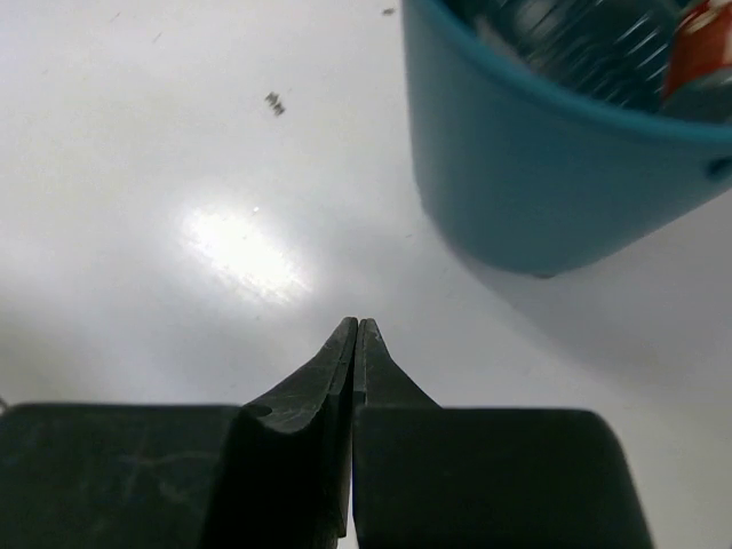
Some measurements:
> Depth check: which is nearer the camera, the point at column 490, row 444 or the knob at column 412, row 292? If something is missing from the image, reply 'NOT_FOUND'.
NOT_FOUND
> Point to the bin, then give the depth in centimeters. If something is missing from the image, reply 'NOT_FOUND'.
column 549, row 172, 19.8 cm
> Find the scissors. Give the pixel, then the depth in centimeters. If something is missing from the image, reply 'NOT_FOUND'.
NOT_FOUND
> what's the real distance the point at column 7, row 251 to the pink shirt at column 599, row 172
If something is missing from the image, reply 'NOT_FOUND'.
NOT_FOUND
